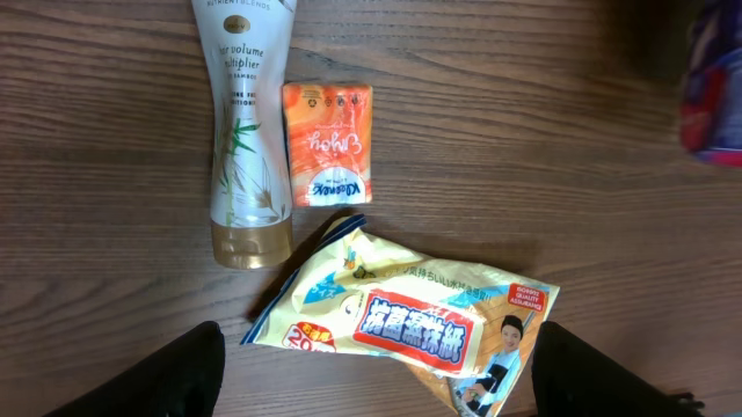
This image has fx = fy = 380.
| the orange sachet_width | 0.05 m. |
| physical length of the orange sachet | 0.07 m. |
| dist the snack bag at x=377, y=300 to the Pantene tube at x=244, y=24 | 0.19 m. |
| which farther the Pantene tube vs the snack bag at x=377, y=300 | The snack bag. |
